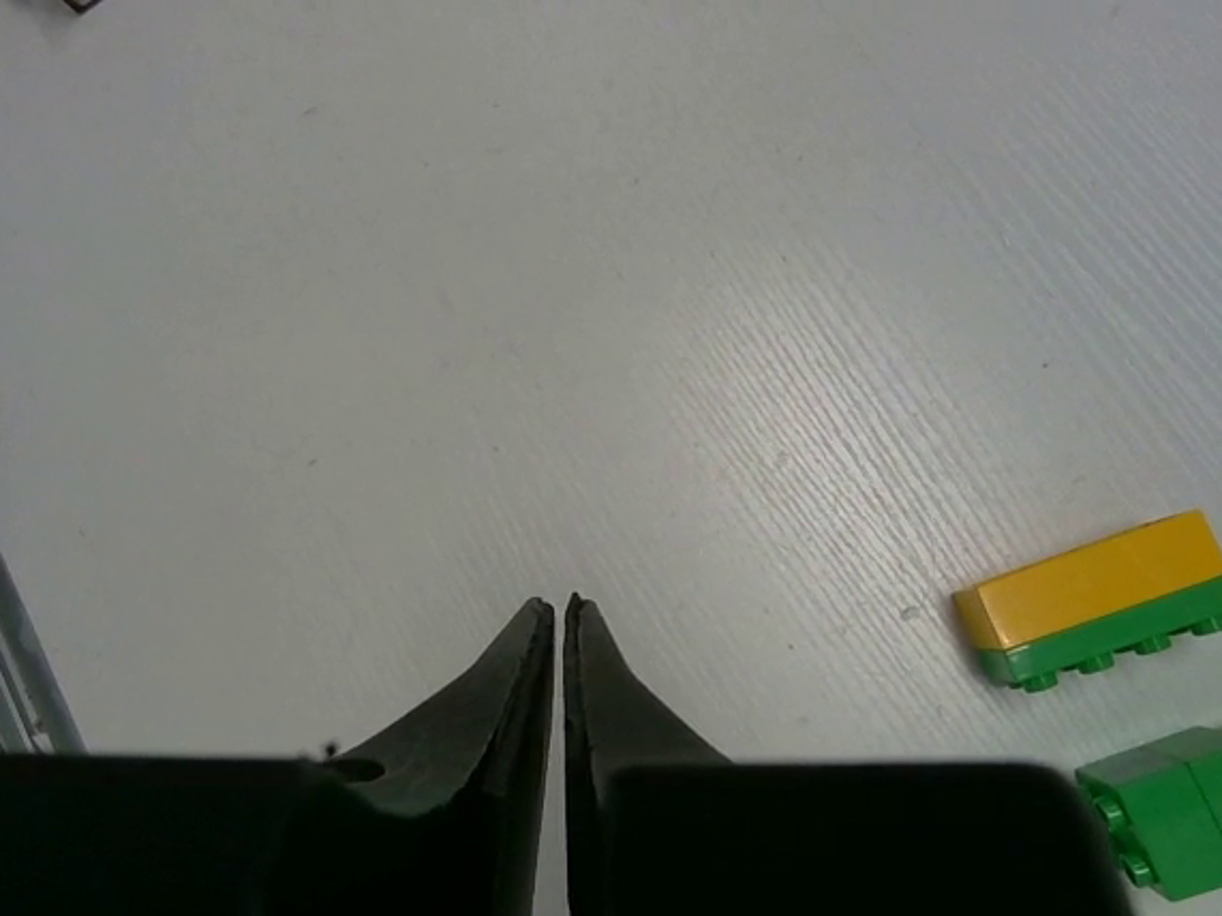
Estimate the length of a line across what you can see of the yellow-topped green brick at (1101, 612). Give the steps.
Real size ≈ 3.0 cm
Edges: (1080, 547), (1115, 652)
Size in the image = √((1115 - 1080)² + (652 - 547)²) = 111 px
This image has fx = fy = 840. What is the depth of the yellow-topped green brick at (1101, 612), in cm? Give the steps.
Distance from the camera = focal length × real size / size in the image = 840 × 3.0 / 111 = 22.7 cm
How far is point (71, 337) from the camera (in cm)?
34.5
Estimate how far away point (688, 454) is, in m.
0.289
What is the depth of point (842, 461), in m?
0.279
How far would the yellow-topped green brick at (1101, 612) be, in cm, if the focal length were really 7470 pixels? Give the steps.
Distance from the camera = focal length × real size / size in the image = 7470 × 3.0 / 111 = 201.9 cm
